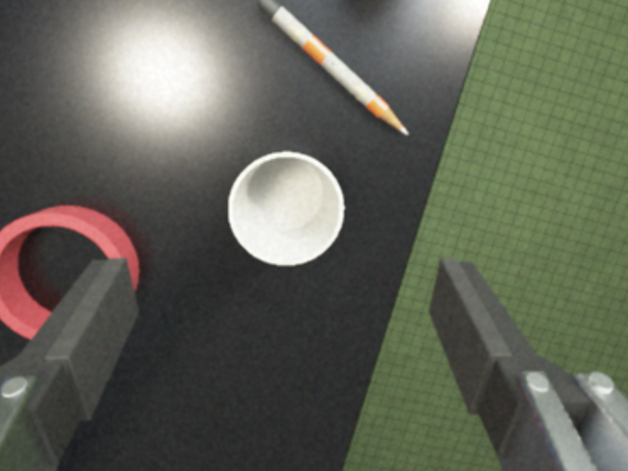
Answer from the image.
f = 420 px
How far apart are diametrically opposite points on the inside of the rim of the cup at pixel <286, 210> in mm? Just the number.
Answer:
63
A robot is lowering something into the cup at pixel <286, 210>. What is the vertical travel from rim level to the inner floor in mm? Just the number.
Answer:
57
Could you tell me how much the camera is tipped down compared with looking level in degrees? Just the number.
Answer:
74
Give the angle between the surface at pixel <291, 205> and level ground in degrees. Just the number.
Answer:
0
